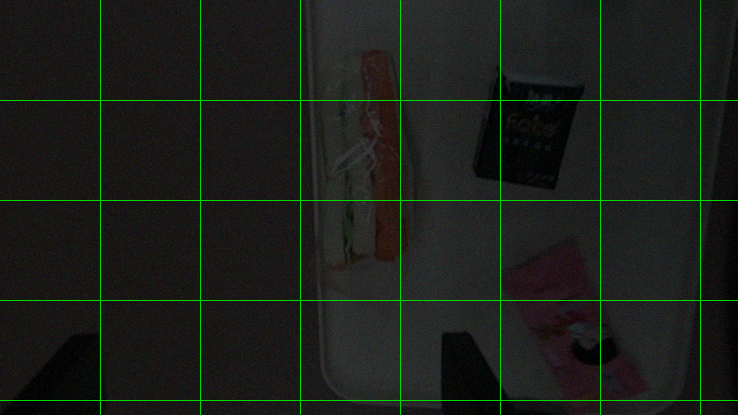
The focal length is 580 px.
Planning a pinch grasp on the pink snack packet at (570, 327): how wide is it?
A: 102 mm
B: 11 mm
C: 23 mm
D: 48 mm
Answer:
D
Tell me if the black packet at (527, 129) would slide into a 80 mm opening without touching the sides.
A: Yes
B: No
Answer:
A
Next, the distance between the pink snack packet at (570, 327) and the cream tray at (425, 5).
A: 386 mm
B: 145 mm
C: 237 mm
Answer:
C
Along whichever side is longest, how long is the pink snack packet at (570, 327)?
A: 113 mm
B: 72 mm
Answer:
A
